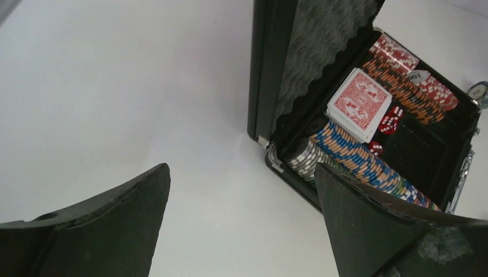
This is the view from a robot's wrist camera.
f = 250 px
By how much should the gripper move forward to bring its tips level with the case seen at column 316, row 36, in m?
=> 0.136
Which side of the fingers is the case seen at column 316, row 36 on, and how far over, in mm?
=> 67 to the right
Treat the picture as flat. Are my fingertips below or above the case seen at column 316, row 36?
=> below
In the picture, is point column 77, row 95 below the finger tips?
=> no
